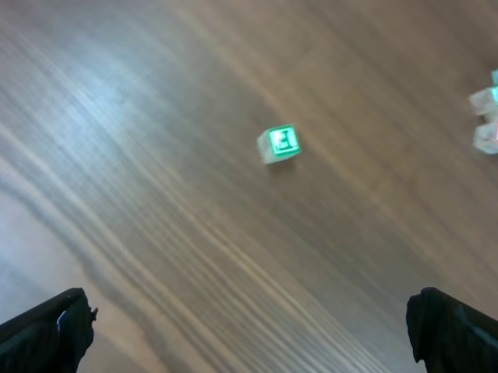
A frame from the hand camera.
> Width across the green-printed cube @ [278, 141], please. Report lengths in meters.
0.041m
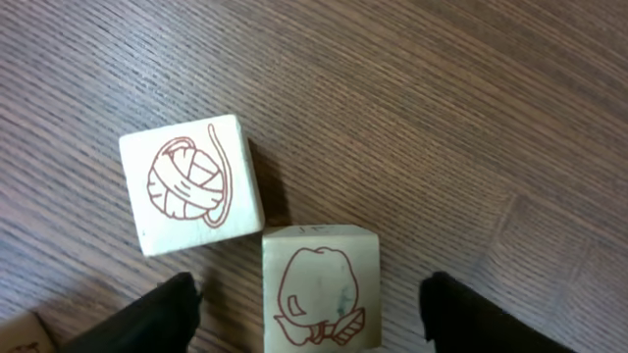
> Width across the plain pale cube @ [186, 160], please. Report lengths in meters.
0.030m
